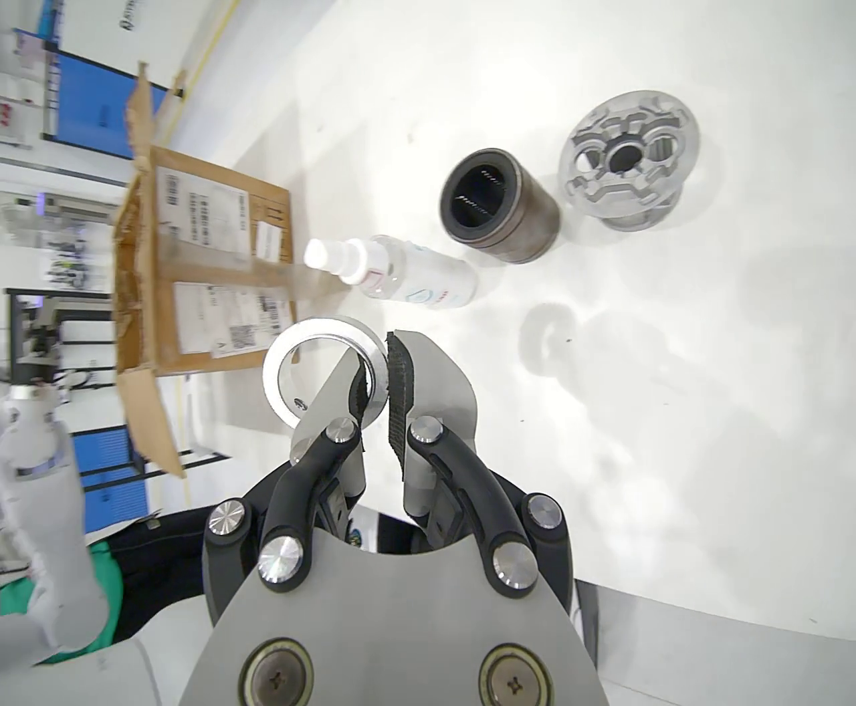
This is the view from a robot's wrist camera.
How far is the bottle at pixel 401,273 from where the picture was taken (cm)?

18.9 cm

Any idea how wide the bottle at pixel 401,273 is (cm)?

3.7 cm

